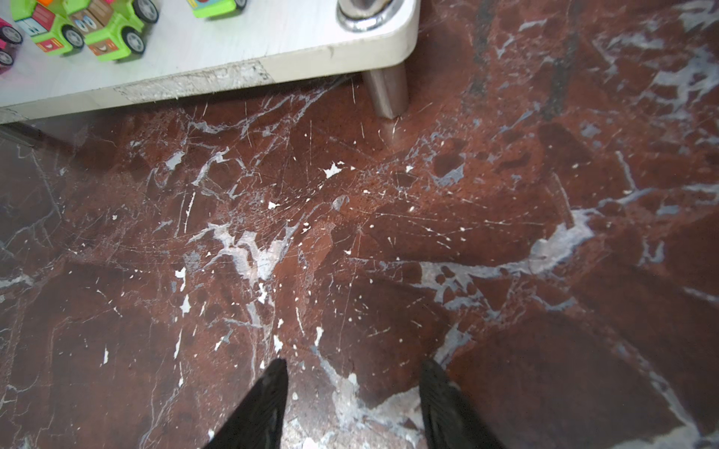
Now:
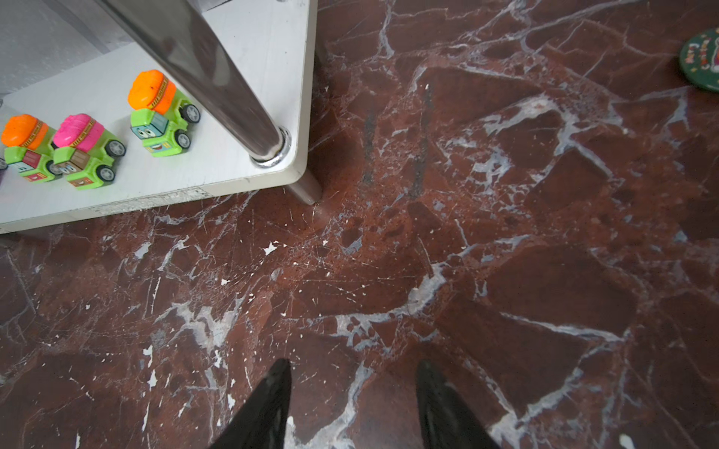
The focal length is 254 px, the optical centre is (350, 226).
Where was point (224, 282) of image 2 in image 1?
[271, 205]
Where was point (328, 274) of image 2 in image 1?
[412, 209]
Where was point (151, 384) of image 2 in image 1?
[183, 310]
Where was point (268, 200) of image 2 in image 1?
[331, 111]
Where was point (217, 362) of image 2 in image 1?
[262, 297]
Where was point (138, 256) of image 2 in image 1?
[170, 166]
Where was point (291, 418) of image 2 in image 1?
[354, 376]
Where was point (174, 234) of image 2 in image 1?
[211, 144]
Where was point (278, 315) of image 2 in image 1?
[341, 252]
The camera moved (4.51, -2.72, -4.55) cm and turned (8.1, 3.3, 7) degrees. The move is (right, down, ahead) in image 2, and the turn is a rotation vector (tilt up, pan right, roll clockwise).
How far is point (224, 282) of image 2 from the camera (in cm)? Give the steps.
Match in image 1: (271, 205)
Lens distortion: small
Corrected for the turn = (271, 205) rotated by (-8.1, -3.3, -7) degrees = (255, 252)
Parallax in x = 255 − 224 = 31 px
Pixels from centre = 255 − 350 = -95 px
Depth = (focal length × move right − pixels from centre × move ahead) / parallax = (254 × 4.51 − (-95) × (-4.55)) / 31 = (1145.54 − 432.25) / 31 = 713.29 / 31 = 23.0 cm
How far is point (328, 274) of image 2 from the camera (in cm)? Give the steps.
Match in image 1: (412, 209)
Lens distortion: small
Corrected for the turn = (412, 209) rotated by (-8.1, -3.3, -7) degrees = (396, 238)
Parallax in x = 396 − 328 = 68 px
Pixels from centre = 396 − 350 = 46 px
Depth = (focal length × move right − pixels from centre × move ahead) / parallax = (254 × 4.51 − 46 × (-4.55)) / 68 = (1145.54 − (-209.3)) / 68 = 1354.84 / 68 = 19.9 cm
